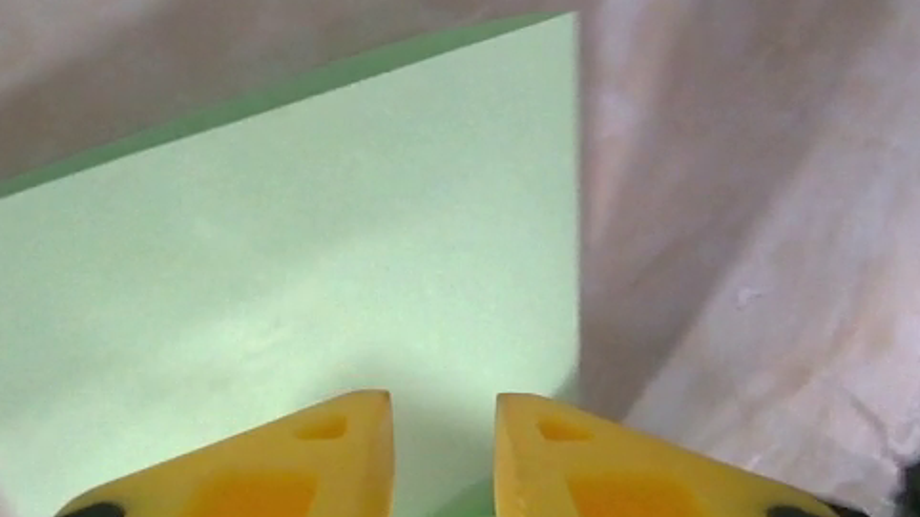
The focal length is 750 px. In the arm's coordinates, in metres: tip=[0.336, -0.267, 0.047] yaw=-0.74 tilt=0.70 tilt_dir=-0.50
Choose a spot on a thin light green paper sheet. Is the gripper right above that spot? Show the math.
Thin light green paper sheet: at (350, 226)
Going straight down, the gripper lands at: (322, 334)
Error right in the image ≈ 0.004 m
Error up in the image ≈ 0.017 m
Image right, in the arm's axes = (cos(yaw), sin(yaw)) = (cos(-0.74), sin(-0.74)) = (0.738, -0.674)
Image up, in the arm's axes = (-sin(yaw), cos(yaw)) = (0.674, 0.738)
Move = error right × image right + error up × image up = 0.004 × (0.738, -0.674) + 0.017 × (0.674, 0.738) = (0.014, 0.010) m
Target = tip + move = (0.336, -0.267) + (0.014, 0.010) = (0.350, -0.257) m
Length of the move = √(0.014² + 0.010²) = 0.017 m
Lined up (within 0.02 m)? 0.017 < 0.02, so yes
